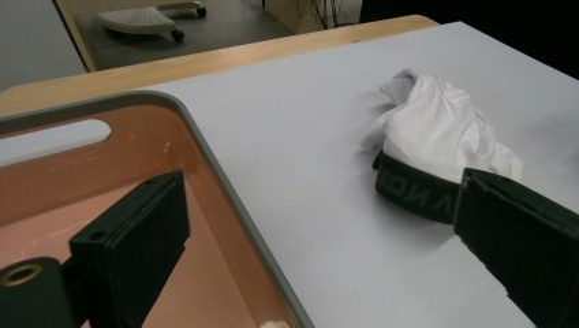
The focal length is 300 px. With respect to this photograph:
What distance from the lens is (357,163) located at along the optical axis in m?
0.322

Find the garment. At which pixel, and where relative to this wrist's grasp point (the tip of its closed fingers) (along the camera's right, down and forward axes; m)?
[443, 130], offset (0.132, -0.039, 0.159)

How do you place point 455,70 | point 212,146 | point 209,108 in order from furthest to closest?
1. point 455,70
2. point 209,108
3. point 212,146

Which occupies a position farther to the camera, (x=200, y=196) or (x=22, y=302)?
(x=200, y=196)

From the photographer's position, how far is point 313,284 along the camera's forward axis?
0.756 ft

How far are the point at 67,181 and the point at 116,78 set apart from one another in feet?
0.766

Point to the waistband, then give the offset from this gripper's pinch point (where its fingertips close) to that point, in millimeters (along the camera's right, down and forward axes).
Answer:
(411, 186), offset (91, 11, 131)

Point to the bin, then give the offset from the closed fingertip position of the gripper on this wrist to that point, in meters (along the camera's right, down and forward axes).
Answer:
[223,182], offset (-0.049, 0.003, 0.063)

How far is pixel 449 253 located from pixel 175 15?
7.058 feet

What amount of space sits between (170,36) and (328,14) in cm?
93.6

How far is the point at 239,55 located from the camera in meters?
0.492

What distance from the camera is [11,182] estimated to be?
0.715ft

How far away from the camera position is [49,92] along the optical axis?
1.259ft

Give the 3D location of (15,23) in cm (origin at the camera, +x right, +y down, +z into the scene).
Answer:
(-96.2, -49.3, 103.8)

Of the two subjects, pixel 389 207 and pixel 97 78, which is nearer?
pixel 389 207

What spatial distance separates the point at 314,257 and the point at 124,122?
0.616ft

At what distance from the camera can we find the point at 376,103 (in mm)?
400

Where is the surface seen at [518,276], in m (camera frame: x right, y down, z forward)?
(0.055, 0.027, 0.070)

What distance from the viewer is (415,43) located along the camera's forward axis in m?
0.537

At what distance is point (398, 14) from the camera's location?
4.767ft
